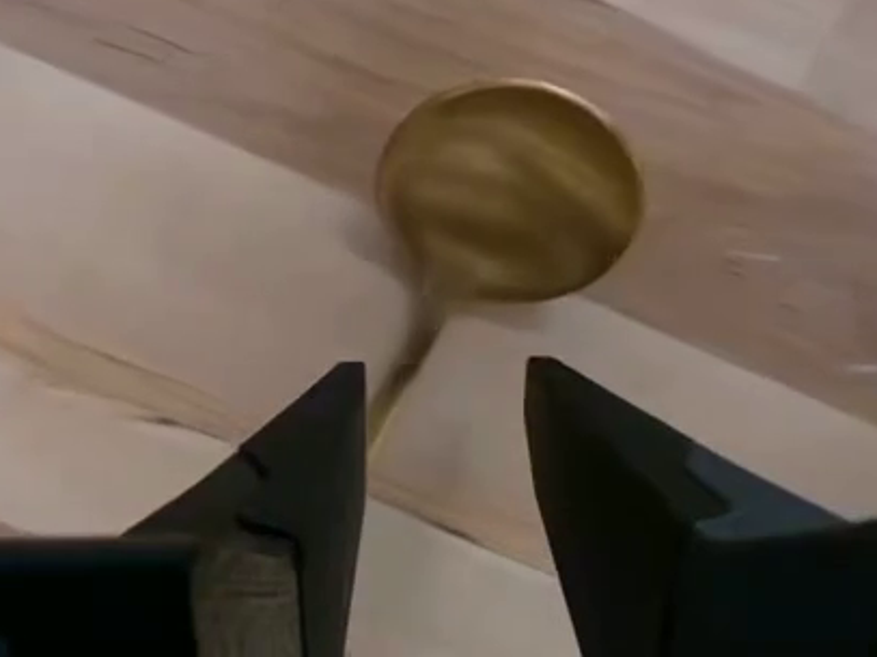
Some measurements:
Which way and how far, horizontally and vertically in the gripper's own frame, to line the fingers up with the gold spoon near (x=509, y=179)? right: 1.0 centimeters; up: 3.0 centimeters
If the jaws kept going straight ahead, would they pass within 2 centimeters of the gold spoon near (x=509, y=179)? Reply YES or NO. NO
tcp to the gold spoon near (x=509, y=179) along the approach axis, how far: 1.4 centimeters
